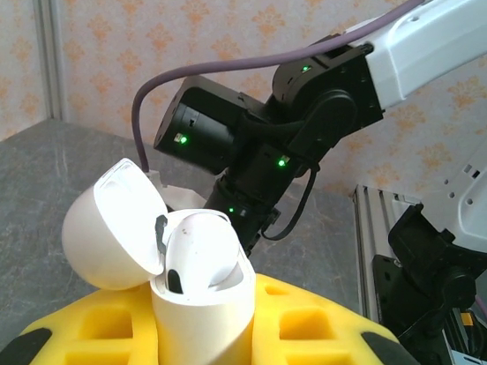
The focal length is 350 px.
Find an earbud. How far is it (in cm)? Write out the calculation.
Location: (203, 246)
Endpoints: (166, 253), (237, 253)
Size in the image = 237 - 166 = 71 px
True size ≈ 1.6 cm
Depth = focal length · true size / size in the image = 350 · 1.6 / 71 = 7.9 cm
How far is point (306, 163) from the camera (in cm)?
28.4
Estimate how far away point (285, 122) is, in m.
0.273
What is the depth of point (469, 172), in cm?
33.7
